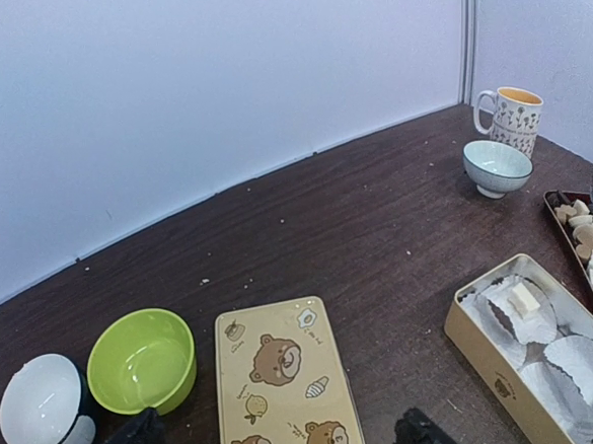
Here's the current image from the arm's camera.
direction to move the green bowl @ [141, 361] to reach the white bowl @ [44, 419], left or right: left
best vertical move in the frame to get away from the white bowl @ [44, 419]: up
